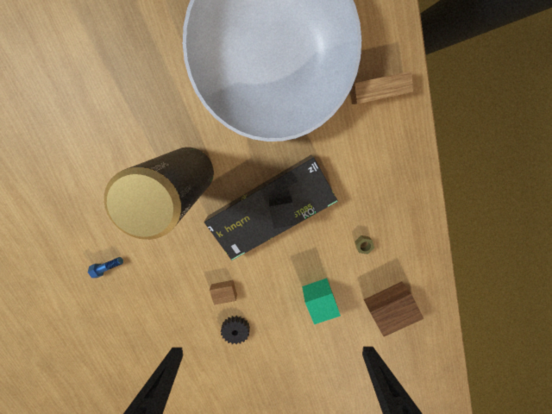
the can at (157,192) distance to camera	7.8 inches.
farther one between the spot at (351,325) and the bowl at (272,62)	The spot at (351,325).
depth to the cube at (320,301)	13.5 inches.
